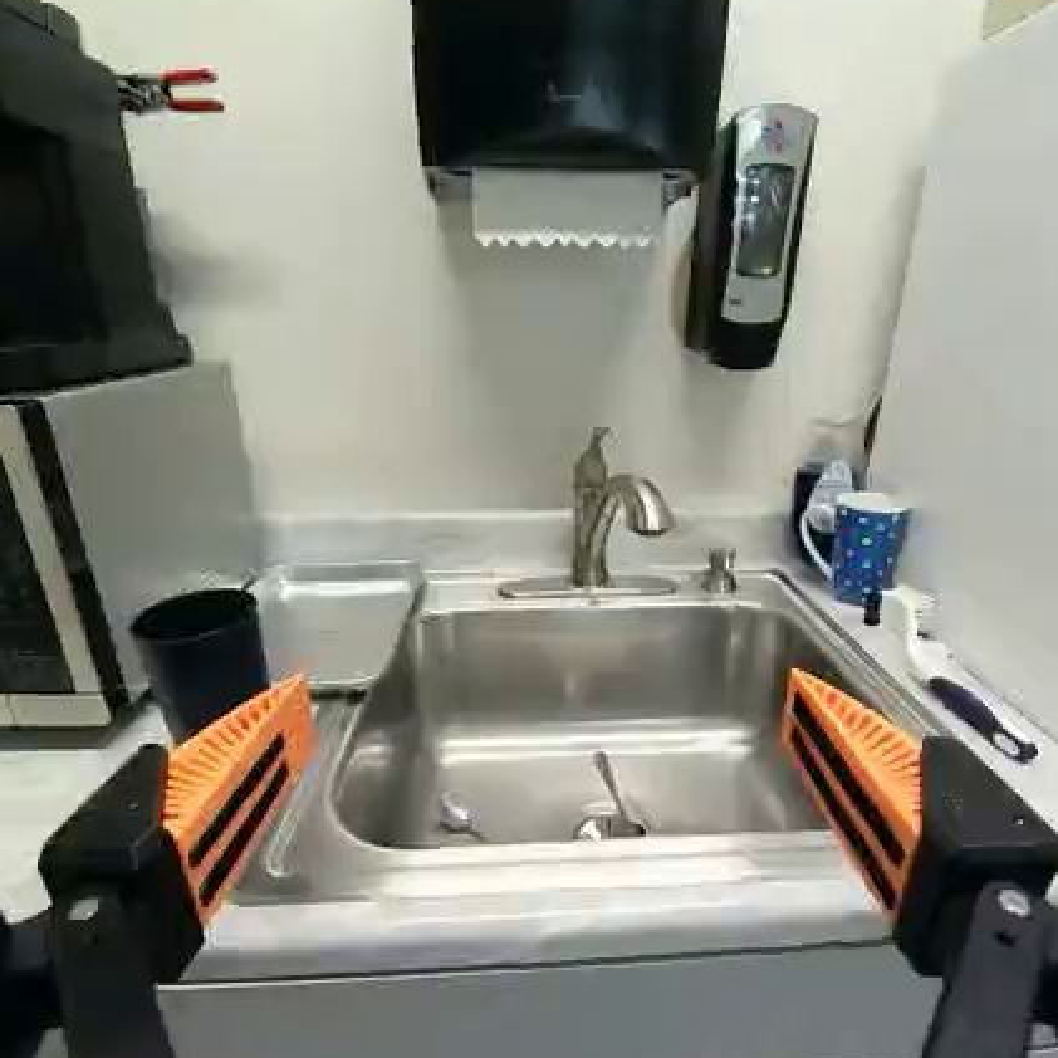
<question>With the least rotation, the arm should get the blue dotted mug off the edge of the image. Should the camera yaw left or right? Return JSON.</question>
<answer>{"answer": "left"}</answer>
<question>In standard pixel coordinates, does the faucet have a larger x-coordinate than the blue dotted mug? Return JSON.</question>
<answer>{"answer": "no"}</answer>
